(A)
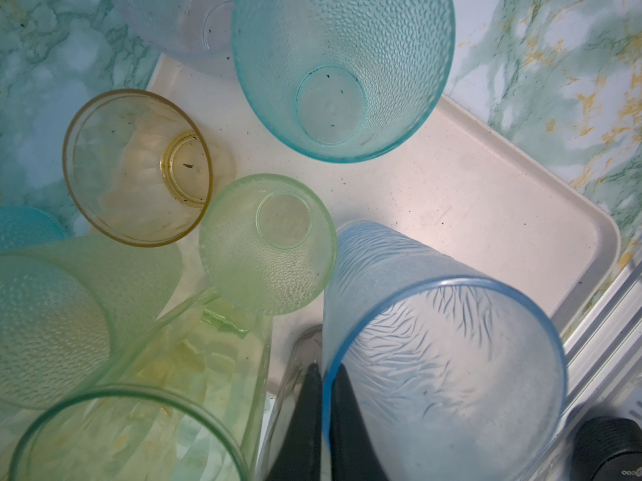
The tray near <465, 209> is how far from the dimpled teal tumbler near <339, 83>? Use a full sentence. A straight line from the dimpled teal tumbler near <339, 83> to the tray near <465, 209> would be 13.8 cm long.
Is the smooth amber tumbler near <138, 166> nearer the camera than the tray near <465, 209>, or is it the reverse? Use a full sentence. In this photo, of the smooth amber tumbler near <138, 166> and the tray near <465, 209>, the one closer to the camera is the smooth amber tumbler.
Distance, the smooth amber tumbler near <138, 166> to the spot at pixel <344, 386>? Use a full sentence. The distance of the smooth amber tumbler near <138, 166> from the spot at pixel <344, 386> is about 18.3 cm.
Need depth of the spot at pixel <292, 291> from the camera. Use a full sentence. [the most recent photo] The depth of the spot at pixel <292, 291> is 15.4 cm.
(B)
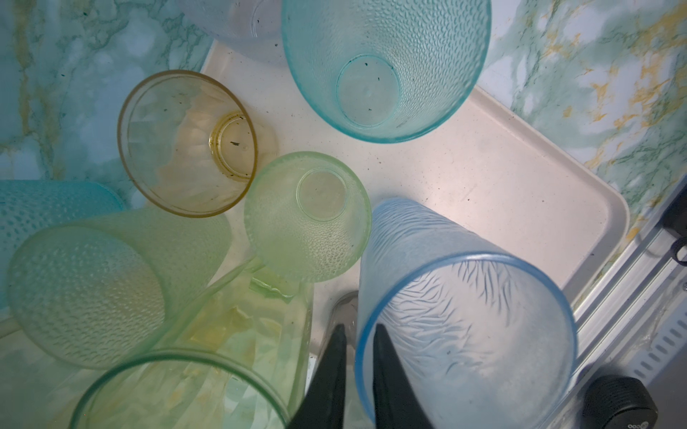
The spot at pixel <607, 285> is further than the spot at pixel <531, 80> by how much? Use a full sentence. The range offset of the spot at pixel <607, 285> beyond the spot at pixel <531, 80> is 3.9 cm.
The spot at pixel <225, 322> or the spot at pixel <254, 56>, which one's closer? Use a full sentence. Out of the spot at pixel <254, 56> and the spot at pixel <225, 322>, closest to the camera is the spot at pixel <225, 322>.
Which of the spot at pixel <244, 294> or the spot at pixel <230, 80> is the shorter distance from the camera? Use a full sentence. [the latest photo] Of the spot at pixel <244, 294> and the spot at pixel <230, 80>, nearest the camera position is the spot at pixel <244, 294>.
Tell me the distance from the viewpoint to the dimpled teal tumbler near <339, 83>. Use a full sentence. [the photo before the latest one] The z-distance from the camera to the dimpled teal tumbler near <339, 83> is 19.5 cm.
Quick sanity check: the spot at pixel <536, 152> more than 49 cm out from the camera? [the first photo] No
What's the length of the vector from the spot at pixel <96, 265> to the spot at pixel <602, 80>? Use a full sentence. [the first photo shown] distance from the spot at pixel <96, 265> to the spot at pixel <602, 80> is roughly 36.5 cm
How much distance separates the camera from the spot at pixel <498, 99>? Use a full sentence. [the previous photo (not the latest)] The spot at pixel <498, 99> lies at roughly 20.3 cm from the camera.
